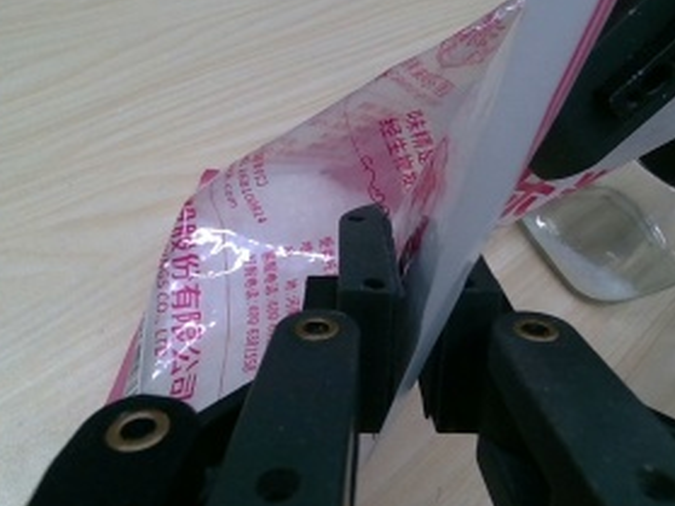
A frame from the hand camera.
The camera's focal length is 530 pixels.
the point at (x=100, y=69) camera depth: 10.9 in
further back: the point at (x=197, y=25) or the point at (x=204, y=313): the point at (x=197, y=25)
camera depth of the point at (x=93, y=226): 8.3 in
